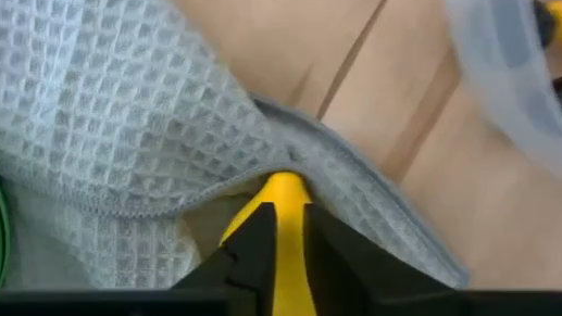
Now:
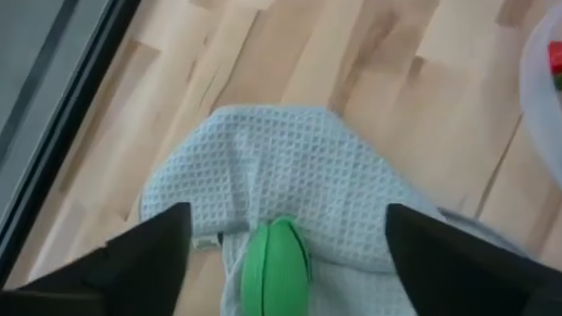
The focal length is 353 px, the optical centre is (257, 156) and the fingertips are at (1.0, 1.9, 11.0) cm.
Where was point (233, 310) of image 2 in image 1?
out of view
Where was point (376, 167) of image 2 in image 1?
[137, 3]
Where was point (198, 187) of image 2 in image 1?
out of view
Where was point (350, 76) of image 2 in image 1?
out of view
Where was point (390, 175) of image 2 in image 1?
[164, 21]
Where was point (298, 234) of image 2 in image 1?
out of view
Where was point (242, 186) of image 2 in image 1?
out of view
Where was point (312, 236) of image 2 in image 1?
[7, 143]
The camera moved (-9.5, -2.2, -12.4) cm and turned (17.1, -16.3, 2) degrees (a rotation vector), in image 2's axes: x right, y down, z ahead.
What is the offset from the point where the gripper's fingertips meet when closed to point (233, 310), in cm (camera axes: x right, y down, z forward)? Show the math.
Match in image 1: out of view, so can't triangulate
Depth ≈ 28.7 cm
Right of the camera = (x - centre x) * depth / focal length = (233 - 257) * 28.7 / 353 = -2.0 cm
Down from the camera = (y - centre y) * depth / focal length = (310 - 156) * 28.7 / 353 = 12.5 cm
Offset = (right, down, depth) - fingertips = (-2.0, 12.5, 28.7) - (1.0, 1.9, 11.0) = (-3.0, 10.6, 17.7) cm
Is that point where the fingertips would close? no
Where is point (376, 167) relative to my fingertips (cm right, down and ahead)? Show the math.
Match in image 1: (137, 3)
Lens distortion: small
Without the rotation = (137, 3) rotated by (-17.1, 16.3, -2) degrees = (244, 124)
Shift in x = 244 - 376 = -132 px
Pixels from centre = 244 - 257 = -13 px
Depth = (focal length * move right - pixels from centre * move ahead) / shift = (353 * (-9.5) - (-13) * (-12.4)) / (-132) = (-3353.5 - 161.2) / (-132) = -3514.7 / (-132) = 26.6 cm
Right of the camera = (x - centre x) * depth / focal length = (376 - 257) * 26.6 / 353 = 9.0 cm
Down from the camera = (y - centre y) * depth / focal length = (167 - 156) * 26.6 / 353 = 0.8 cm
Offset = (right, down, depth) - fingertips = (9.0, 0.8, 26.6) - (1.0, 1.9, 11.0) = (8.0, -1.1, 15.6) cm
Is that point where the fingertips would close? no
